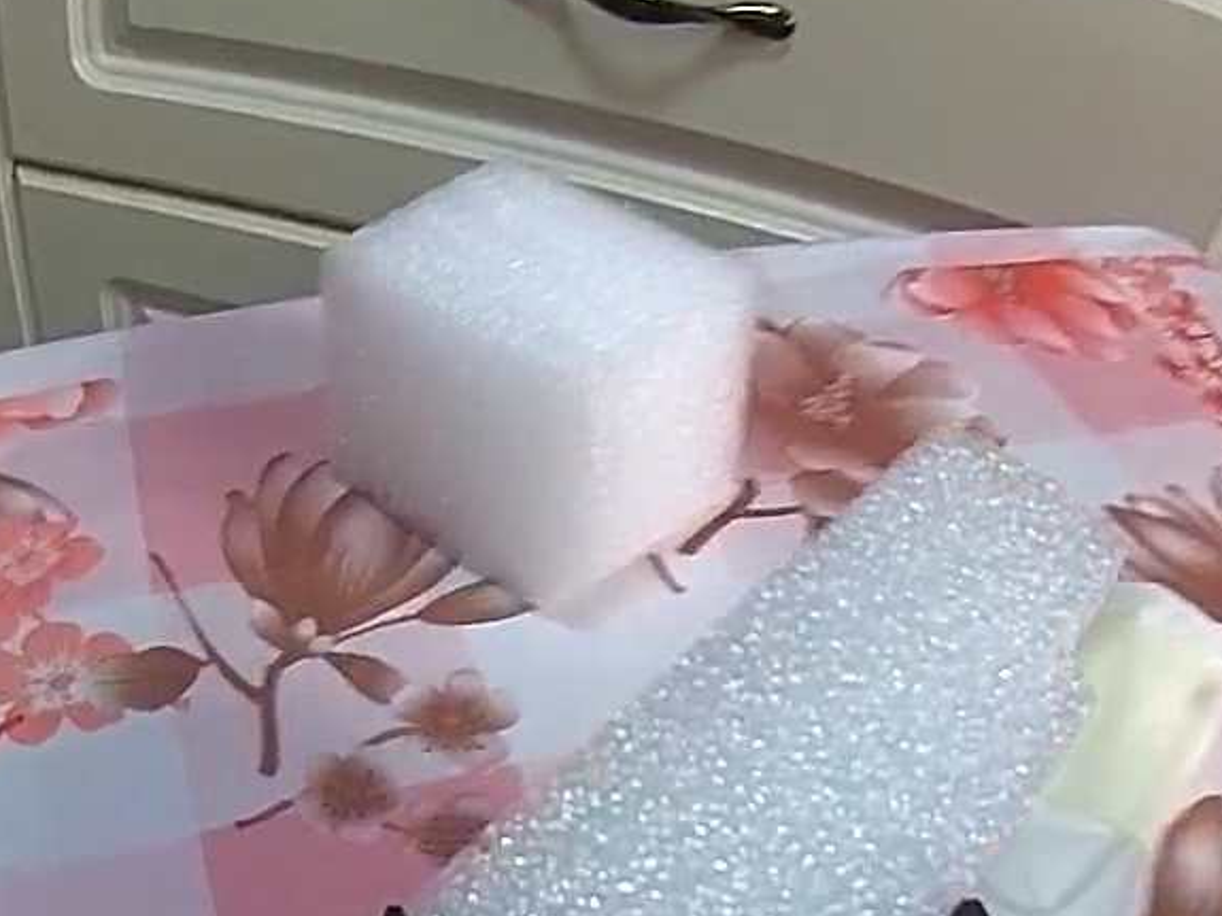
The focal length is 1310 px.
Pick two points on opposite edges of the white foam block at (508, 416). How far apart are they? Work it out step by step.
True span ≈ 7.3 cm
Edge pixels: (449, 548), (605, 202)
Apparent span = √((605 − 449)² + (548 − 202)²) = 380 px
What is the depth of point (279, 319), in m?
0.305
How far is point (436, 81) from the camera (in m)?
0.578
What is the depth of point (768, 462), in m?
0.296
